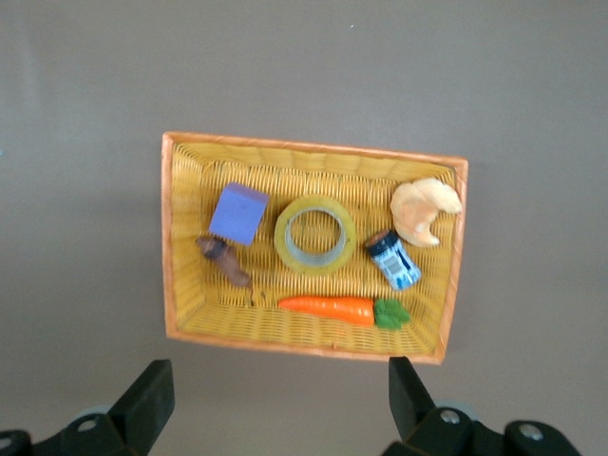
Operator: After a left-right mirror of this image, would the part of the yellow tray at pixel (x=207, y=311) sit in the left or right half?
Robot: right
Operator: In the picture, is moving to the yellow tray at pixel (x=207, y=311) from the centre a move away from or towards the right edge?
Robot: away from
